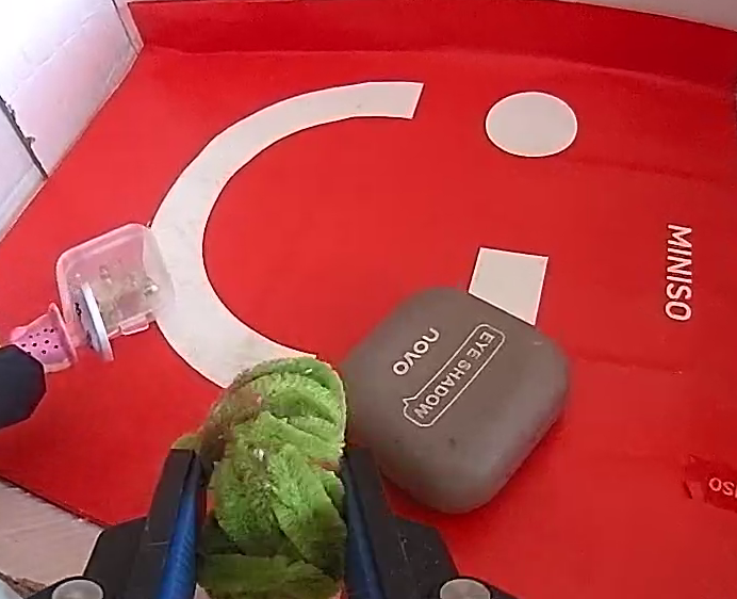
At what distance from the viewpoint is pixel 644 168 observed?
0.20 m

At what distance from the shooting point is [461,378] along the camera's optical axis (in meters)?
0.14

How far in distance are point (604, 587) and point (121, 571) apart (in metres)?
0.10

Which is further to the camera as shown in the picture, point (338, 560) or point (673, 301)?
point (673, 301)

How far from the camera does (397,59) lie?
0.807 feet

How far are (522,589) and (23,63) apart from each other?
24.5cm

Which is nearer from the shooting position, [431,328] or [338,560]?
[338,560]

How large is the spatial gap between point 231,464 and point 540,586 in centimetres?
7.4

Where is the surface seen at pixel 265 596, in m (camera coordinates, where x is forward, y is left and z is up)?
(0.104, 0.016, -0.051)

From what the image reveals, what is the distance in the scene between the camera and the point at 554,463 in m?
0.15

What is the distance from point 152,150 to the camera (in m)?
0.24

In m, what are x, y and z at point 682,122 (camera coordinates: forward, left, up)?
(0.207, -0.112, 0.061)

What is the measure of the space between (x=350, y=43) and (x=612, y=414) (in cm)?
17.5

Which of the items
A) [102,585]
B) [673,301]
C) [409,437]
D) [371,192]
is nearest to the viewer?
[102,585]

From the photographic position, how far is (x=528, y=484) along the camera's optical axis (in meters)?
0.14

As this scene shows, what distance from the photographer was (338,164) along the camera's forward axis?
0.22 m

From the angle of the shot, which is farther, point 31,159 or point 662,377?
point 31,159

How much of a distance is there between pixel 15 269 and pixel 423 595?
0.19 metres

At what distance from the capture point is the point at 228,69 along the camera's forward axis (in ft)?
0.86

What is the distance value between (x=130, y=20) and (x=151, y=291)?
159 millimetres

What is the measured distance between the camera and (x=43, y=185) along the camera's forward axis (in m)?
0.24

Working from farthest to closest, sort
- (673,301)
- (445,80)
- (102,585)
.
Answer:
(445,80), (673,301), (102,585)

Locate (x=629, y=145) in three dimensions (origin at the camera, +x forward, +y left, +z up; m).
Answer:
(0.205, -0.089, 0.051)
